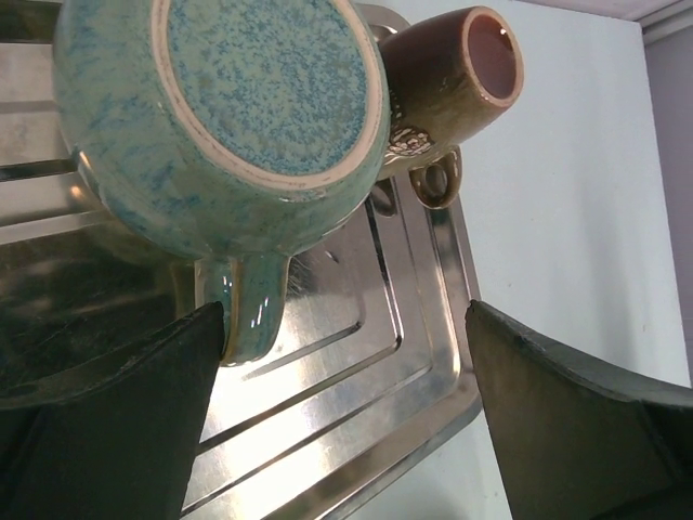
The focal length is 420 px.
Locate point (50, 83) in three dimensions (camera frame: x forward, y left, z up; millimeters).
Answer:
(155, 111, 66)

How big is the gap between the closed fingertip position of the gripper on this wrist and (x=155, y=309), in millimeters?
82

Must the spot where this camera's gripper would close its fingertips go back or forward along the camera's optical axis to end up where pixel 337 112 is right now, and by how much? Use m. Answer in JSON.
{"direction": "back", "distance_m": 0.028}

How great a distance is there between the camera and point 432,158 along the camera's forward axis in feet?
0.710

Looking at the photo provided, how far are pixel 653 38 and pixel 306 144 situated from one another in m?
0.579

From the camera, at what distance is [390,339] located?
243 mm

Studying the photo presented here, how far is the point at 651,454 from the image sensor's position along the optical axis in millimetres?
58

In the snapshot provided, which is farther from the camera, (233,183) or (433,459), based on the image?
(433,459)

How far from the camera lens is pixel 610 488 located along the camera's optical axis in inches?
2.70

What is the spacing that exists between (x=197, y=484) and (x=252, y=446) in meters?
0.027

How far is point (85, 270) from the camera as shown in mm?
160

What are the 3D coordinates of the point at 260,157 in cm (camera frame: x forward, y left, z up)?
(10.6, 2.2, 2.6)

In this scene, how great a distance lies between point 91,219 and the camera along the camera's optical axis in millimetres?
162

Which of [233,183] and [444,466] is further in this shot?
[444,466]

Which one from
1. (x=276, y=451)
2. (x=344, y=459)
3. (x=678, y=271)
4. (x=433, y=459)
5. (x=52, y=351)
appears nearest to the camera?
(x=52, y=351)

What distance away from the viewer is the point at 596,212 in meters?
0.392

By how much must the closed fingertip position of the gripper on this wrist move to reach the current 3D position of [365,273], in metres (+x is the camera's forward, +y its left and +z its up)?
(0.085, -0.010, 0.012)

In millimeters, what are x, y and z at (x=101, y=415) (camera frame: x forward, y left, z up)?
(76, 45, -27)

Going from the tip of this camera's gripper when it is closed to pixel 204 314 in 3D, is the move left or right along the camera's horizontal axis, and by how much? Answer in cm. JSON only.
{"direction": "left", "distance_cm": 4.4}

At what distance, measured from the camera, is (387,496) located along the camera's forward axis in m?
0.241

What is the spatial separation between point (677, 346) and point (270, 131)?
22.72 inches

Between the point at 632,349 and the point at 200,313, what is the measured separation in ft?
1.483

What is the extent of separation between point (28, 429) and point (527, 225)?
12.94 inches

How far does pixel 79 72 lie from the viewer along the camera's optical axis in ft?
0.315

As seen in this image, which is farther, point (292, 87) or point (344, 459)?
point (344, 459)

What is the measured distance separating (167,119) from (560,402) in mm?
103

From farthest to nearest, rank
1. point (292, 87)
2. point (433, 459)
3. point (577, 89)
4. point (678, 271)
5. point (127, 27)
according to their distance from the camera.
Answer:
1. point (678, 271)
2. point (577, 89)
3. point (433, 459)
4. point (292, 87)
5. point (127, 27)
